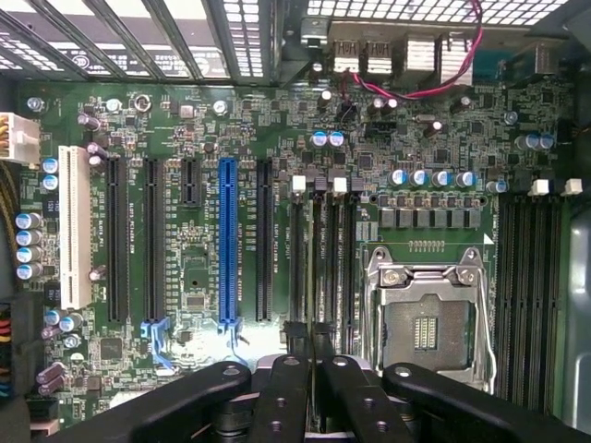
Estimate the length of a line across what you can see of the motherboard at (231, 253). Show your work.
Physical size ≈ 26.6 cm
Edges: (28, 255), (497, 252)
Size in pixels = √((497 − 28)² + (255 − 252)²) = 469 px
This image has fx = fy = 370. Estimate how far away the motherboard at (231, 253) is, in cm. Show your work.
Distance from the camera = focal length × physical size / size in pixels = 370 × 26.6 / 469 = 21.0 cm
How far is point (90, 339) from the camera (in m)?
0.20
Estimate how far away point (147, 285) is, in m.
0.20
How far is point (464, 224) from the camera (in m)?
0.21
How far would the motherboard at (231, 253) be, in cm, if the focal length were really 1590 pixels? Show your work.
Distance from the camera = focal length × physical size / size in pixels = 1590 × 26.6 / 469 = 90.2 cm
